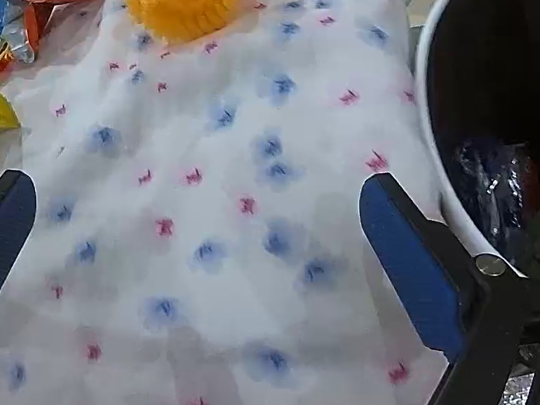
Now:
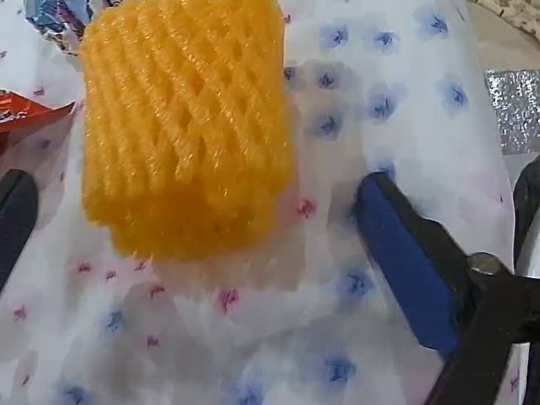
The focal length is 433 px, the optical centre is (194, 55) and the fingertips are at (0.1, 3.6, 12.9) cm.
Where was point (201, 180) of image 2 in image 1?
out of view
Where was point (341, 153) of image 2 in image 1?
out of view
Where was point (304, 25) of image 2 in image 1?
out of view
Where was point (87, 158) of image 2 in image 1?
out of view
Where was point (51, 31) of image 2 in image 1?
out of view
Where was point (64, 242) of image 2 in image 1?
[99, 57]
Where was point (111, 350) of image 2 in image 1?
[132, 98]
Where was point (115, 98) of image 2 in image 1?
out of view
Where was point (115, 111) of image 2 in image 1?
out of view
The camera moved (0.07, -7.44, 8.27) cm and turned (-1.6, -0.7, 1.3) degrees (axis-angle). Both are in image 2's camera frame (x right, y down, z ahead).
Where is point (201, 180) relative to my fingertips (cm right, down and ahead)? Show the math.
Same point in image 1: out of view, so can't triangulate
Depth by eye ≈ 9.8 cm
Right of the camera = (x − centre x) × depth ÷ focal length = (201 − 194) × 9.8 ÷ 433 = 0.2 cm
Down from the camera = (y − centre y) × depth ÷ focal length = (180 − 55) × 9.8 ÷ 433 = 2.8 cm
Offset = (right, down, depth) − fingertips = (0.2, 2.8, 9.8) − (0.1, 3.6, 12.9) = (0.1, -0.8, -3.1) cm
Between the fingers? maybe
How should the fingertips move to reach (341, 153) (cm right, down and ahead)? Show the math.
Same point in image 1: out of view, so can't triangulate
Depth by eye ≈ 12.4 cm
Right of the camera ≈ 4.5 cm
Down from the camera ≈ 3.0 cm
Offset = (right, down, depth) − fingertips = (4.5, 3.0, 12.4) − (0.1, 3.6, 12.9) = (4.4, -0.6, -0.5) cm
Between the fingers? maybe
